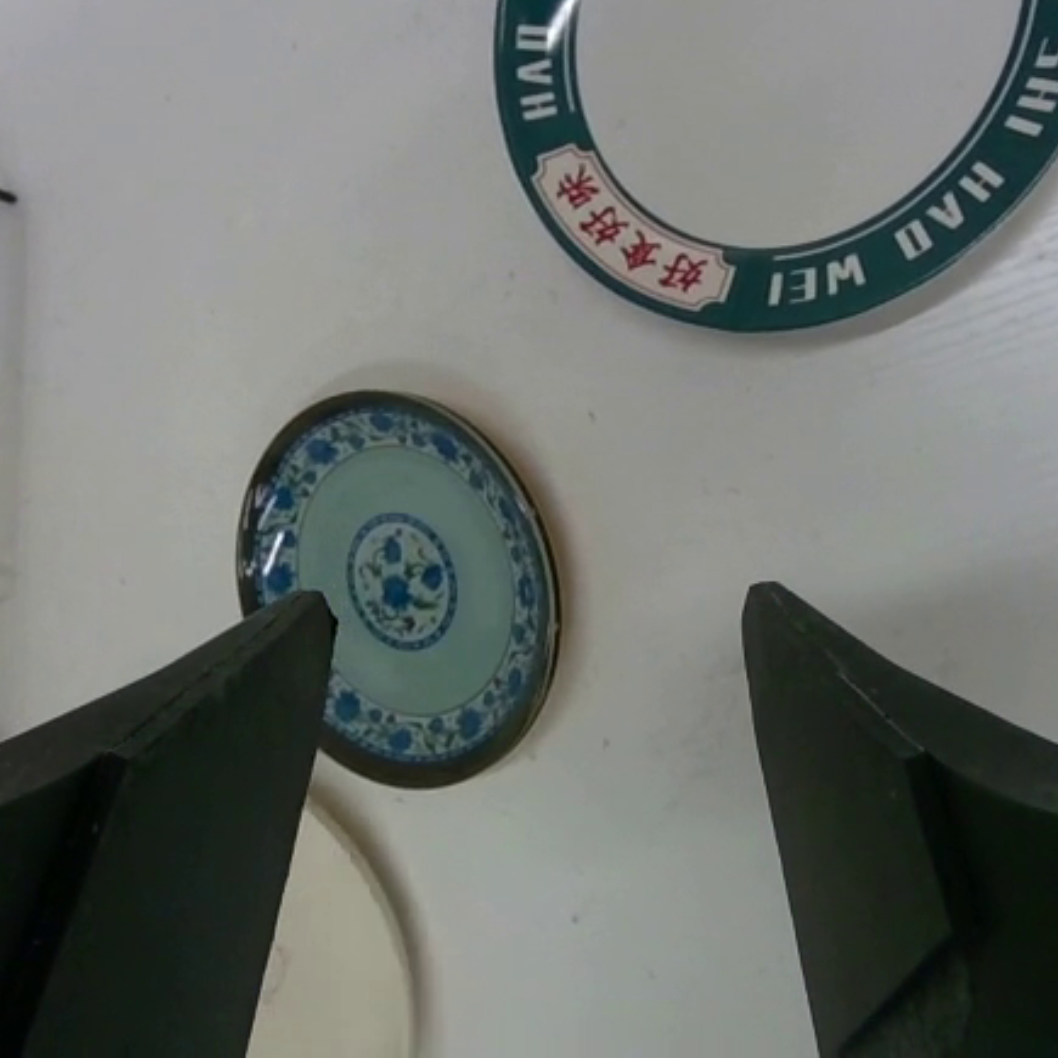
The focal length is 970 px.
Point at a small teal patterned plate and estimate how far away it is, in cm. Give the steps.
Position in the image: (383, 504)
Endpoints: (305, 411), (502, 752)
Span in pixels = √((502 − 305)² + (752 − 411)²) = 394 px
Actual span ≈ 14.6 cm
Depth = focal length × actual span ÷ span in pixels = 970 × 14.6 ÷ 394 = 35.9 cm
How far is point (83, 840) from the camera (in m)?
0.075
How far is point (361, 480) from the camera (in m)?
0.371
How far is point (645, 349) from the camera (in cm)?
31.9
